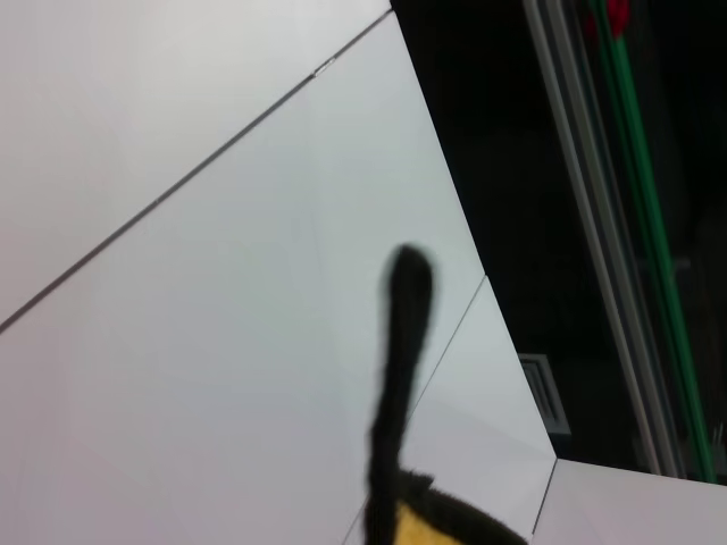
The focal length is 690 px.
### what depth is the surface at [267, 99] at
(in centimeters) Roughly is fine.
64 centimeters

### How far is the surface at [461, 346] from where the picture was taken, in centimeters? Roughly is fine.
97 centimeters

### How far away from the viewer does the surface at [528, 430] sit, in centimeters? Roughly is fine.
118 centimeters

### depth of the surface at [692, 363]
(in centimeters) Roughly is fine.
344 centimeters

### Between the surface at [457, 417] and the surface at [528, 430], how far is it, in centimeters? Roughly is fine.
29 centimeters

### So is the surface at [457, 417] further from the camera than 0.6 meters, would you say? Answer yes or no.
yes

